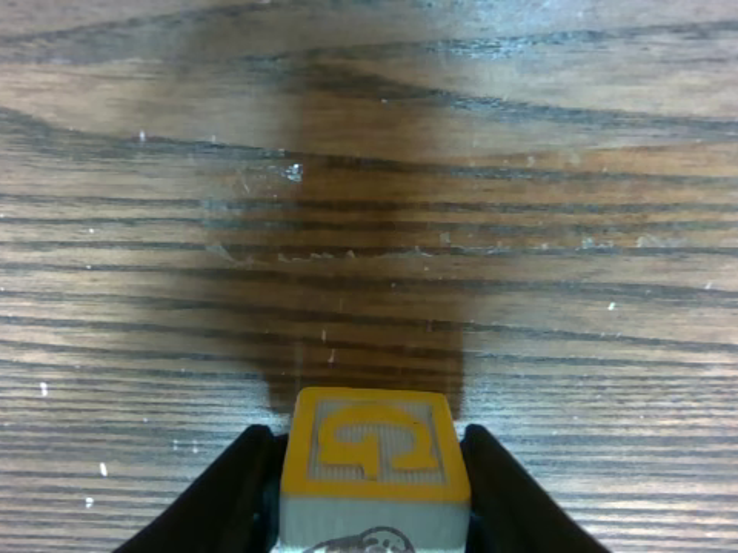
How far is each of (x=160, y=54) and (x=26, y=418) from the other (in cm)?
8.2

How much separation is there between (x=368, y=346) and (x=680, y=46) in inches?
2.90

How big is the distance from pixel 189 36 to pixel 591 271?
0.266ft

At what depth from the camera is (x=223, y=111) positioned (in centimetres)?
8.4

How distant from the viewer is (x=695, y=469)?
110 millimetres

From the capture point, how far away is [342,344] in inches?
3.90

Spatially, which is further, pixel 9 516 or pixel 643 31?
pixel 9 516

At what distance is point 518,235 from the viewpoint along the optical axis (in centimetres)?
9.2

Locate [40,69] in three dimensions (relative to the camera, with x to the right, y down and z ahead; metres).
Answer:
(-0.055, -0.034, 0.081)

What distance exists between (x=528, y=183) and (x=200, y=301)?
0.064m

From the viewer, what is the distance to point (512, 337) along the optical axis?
0.323 feet

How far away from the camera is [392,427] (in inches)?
3.44

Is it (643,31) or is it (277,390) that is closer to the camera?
(643,31)

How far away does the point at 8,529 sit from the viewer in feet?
0.378

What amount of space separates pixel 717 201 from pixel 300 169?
0.243 feet

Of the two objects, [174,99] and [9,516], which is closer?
[174,99]

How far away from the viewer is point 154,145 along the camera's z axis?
8.5 cm

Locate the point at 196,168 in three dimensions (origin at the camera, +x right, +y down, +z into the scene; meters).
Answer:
(-0.030, -0.019, 0.087)

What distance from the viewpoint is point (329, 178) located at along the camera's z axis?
0.288 feet

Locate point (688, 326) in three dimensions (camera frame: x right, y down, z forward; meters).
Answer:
(0.062, 0.010, 0.098)
